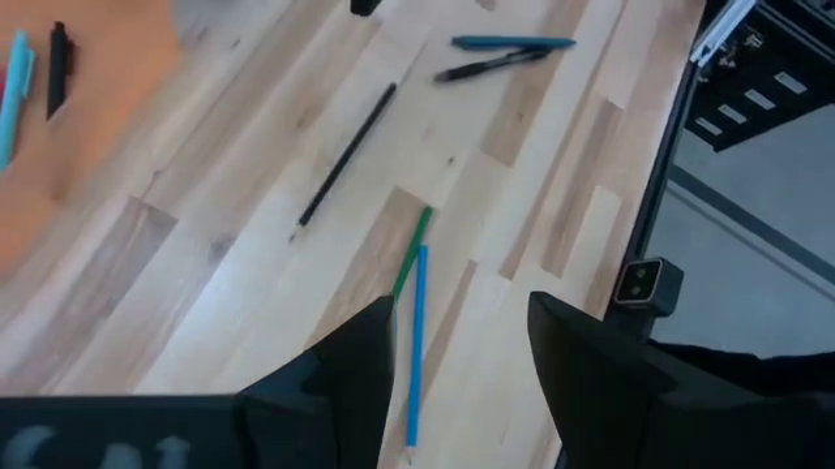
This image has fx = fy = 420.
Which way would a fan aimed from the pencil located at x=412, y=424 at the blue pen located at x=21, y=60 push the air, left or right as seen by the camera?
left
If this photo were flipped horizontally, would the blue pen located at x=21, y=60 appear on the right or left side of the gripper?
right
As the wrist camera sees it, which direction, right or left, takes the gripper away from contact with the black pen located at x=529, y=54?
left
Would shifting the gripper to the right, as the camera sees it, shrink its sideways misalignment with the black pen located at x=529, y=54?
yes
